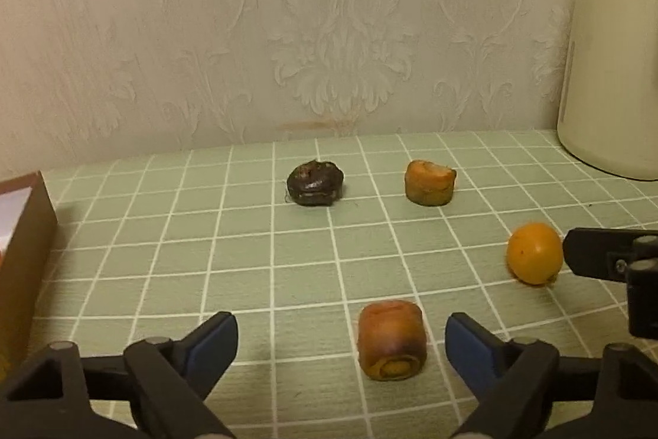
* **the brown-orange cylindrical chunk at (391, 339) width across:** 2.9 cm.
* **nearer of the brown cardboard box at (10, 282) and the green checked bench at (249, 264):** The brown cardboard box.
